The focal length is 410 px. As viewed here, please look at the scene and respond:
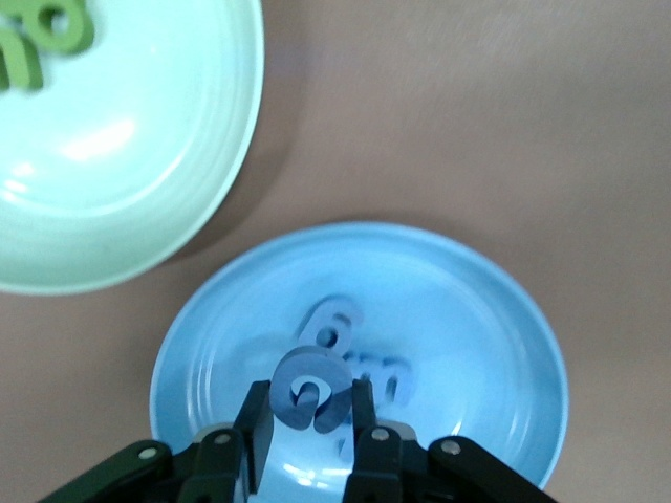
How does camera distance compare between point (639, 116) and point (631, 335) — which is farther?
point (631, 335)

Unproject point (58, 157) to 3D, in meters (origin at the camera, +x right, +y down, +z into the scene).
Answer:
(-0.129, -0.044, 0.185)

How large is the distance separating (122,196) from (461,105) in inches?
6.38

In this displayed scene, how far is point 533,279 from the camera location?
0.203 meters

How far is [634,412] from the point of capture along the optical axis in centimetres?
22.2

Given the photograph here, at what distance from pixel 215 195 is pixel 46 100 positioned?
9.0 centimetres

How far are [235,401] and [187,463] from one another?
10.4 cm

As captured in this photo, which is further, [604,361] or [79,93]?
[604,361]

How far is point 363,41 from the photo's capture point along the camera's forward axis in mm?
176

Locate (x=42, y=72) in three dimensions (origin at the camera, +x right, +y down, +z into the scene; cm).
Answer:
(-12.8, -7.8, 17.4)

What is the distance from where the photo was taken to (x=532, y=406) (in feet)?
0.655

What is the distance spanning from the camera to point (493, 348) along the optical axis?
0.658ft

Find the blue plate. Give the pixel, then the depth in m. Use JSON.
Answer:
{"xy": [461, 304], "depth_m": 0.196}

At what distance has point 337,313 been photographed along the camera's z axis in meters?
0.198

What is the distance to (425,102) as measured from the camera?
0.183 metres

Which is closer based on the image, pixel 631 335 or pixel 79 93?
pixel 79 93

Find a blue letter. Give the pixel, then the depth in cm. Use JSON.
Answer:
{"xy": [307, 390], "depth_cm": 14.3}

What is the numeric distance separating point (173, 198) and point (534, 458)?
215 mm

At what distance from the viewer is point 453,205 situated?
0.194 meters
